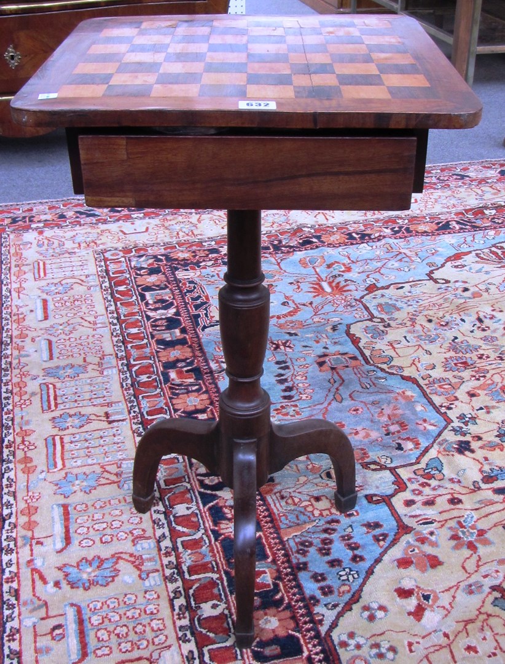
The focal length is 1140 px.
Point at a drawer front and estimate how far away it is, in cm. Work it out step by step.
Location: (249, 172)
Edges: (82, 169), (413, 174)
Size in pixels = √((413 − 82)² + (174 − 169)²) = 331 px
Real size ≈ 35.0 cm
Distance = focal length × real size ÷ size in pixels = 1140 × 35.0 ÷ 331 = 120.5 cm
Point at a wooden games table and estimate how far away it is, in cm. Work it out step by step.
Location: (249, 163)
Edges: (239, 647), (249, 19)
Size in pixels = √((249 − 239)² + (647 − 19)²) = 628 px
Real size ≈ 68.3 cm
Distance = focal length × real size ÷ size in pixels = 1140 × 68.3 ÷ 628 = 124.0 cm
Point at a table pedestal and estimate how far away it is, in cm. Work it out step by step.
Location: (242, 419)
Edges: (242, 209), (246, 645)
Size in pixels = √((246 − 242)² + (645 − 209)²) = 436 px
Real size ≈ 56.4 cm
Distance = focal length × real size ÷ size in pixels = 1140 × 56.4 ÷ 436 = 147.5 cm
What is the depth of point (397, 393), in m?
1.839
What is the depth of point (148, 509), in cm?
158.8
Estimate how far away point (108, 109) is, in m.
1.171
